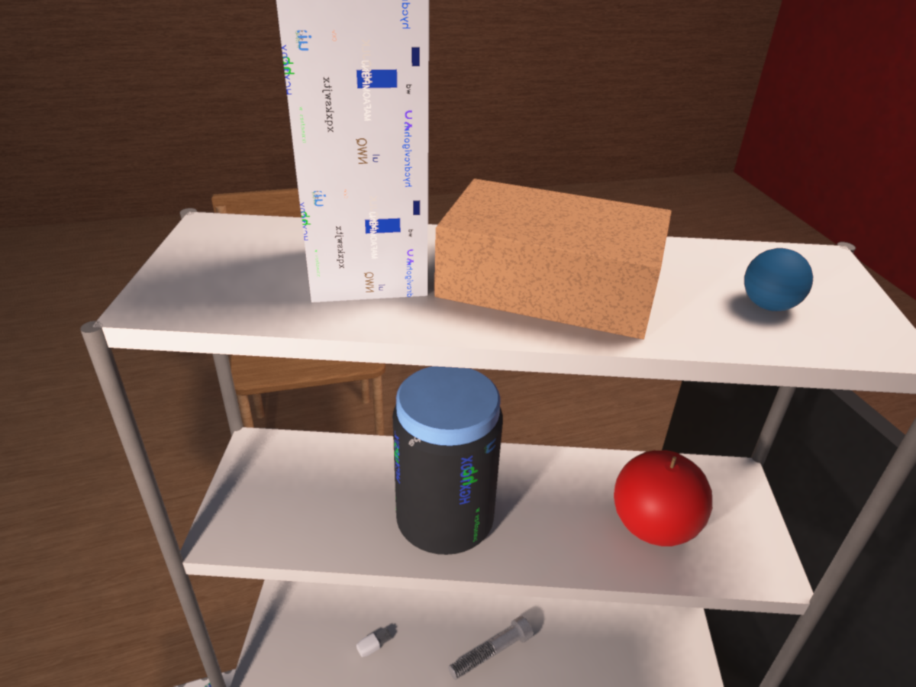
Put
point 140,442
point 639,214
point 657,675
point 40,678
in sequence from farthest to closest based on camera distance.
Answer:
point 40,678 > point 657,675 > point 140,442 > point 639,214

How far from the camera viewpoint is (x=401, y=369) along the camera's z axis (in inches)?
106.47

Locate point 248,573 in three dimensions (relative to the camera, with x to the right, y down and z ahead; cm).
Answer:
(-16.6, 18.2, 54.3)

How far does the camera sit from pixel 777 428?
0.62 meters

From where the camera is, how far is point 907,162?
10.473 feet

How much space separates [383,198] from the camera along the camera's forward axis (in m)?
0.40

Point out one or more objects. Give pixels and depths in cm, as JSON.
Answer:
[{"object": "bolt", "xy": [492, 647], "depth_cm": 71.0}, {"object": "ball", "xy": [778, 279], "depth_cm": 41.5}]

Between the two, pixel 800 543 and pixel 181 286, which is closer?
pixel 181 286

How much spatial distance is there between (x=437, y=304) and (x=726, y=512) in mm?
342

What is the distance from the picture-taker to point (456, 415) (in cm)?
48.3

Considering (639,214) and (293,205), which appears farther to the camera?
(293,205)

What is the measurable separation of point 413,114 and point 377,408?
1.73 metres

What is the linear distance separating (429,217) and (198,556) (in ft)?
10.98

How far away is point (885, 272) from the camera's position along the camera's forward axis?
11.101 feet

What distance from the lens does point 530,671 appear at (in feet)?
2.33

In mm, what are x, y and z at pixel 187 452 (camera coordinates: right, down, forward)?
(-914, 368, 2315)

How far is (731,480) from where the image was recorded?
627mm

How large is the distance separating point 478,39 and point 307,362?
2.33 meters
